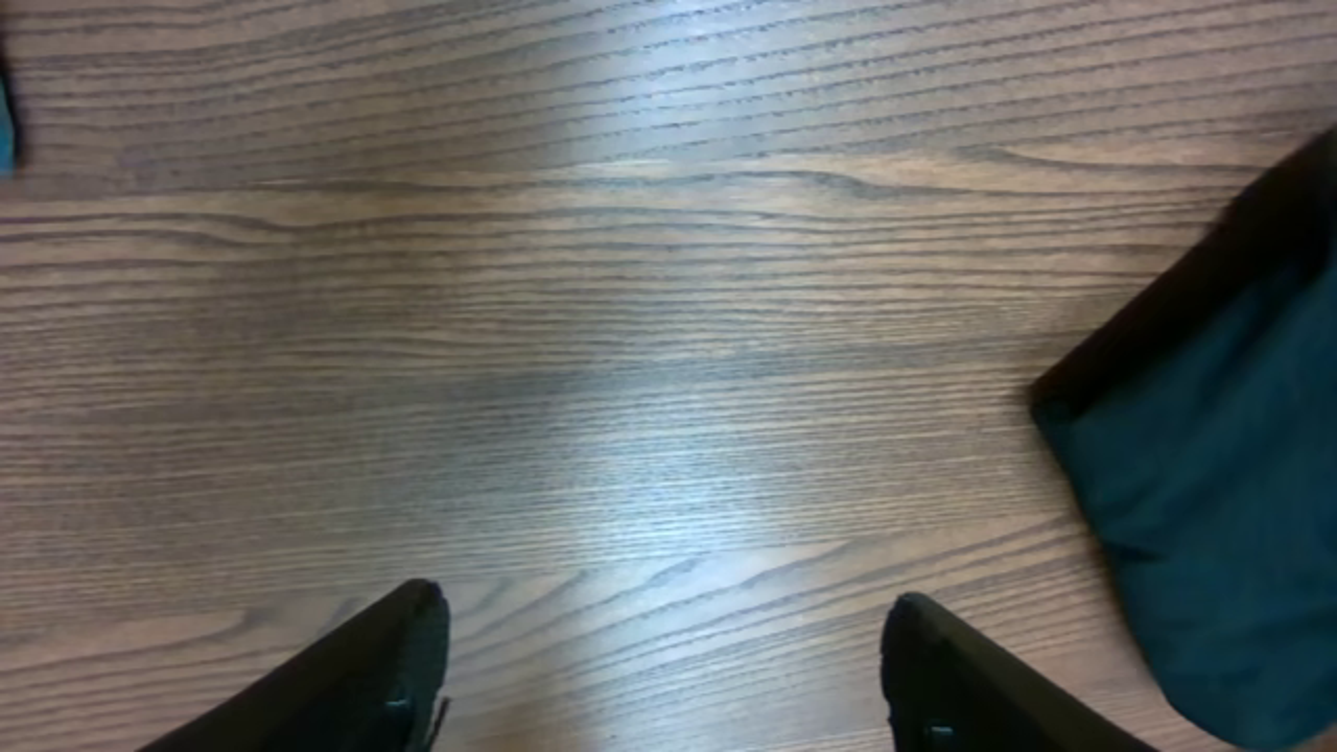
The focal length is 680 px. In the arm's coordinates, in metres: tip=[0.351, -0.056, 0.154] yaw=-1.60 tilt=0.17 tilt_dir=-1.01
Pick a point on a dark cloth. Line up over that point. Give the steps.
Dark cloth: pixel (1185, 408)
Where the gripper would land: (606, 312)
Error right in the image ≈ 0.251 m
Error up in the image ≈ -0.049 m
Image right, in the arm's axes = (cos(yaw), sin(yaw)) = (cos(-1.60), sin(-1.60)) = (-0.029, -1.000)
Image up, in the arm's axes = (-sin(yaw), cos(yaw)) = (1.000, -0.029)
Move = error right × image right + error up × image up = 0.251 × (-0.029, -1.000) + (-0.049) × (1.000, -0.029) = (-0.056, -0.250) m
Target = tip + move = (0.351, -0.056) + (-0.056, -0.250) = (0.295, -0.306) m
Distance to move = √((-0.056)² + (-0.250)²) = 0.256 m
Already lined up (within 0.02 m)? 0.256 ≥ 0.02, so no
